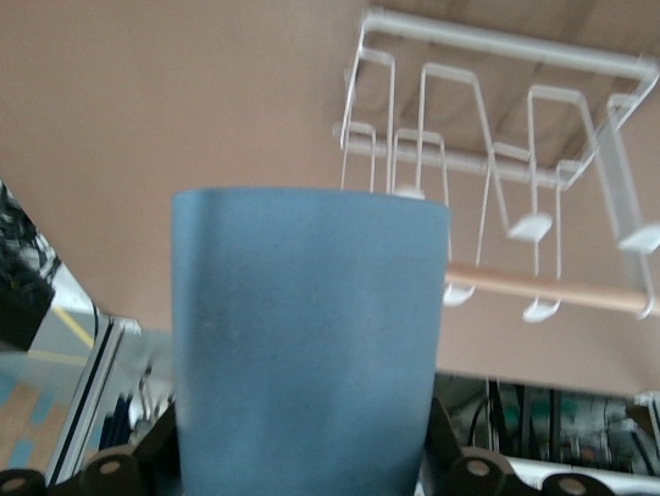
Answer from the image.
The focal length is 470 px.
3D distance between pixel <343, 210> and the small light-blue tapered plastic cup seen at <308, 361>	32mm.
more remote of the small light-blue tapered plastic cup seen at <308, 361> and pixel <233, 7>	Pixel <233, 7>.
camera depth of pixel <345, 281>	96mm.
range to pixel <343, 321>	97mm.
pixel <398, 95> depth value	409mm.
Euclidean pixel <353, 435>–pixel <398, 95>	356mm.
farther from camera (pixel <305, 98> vs pixel <343, 210>)	Pixel <305, 98>.
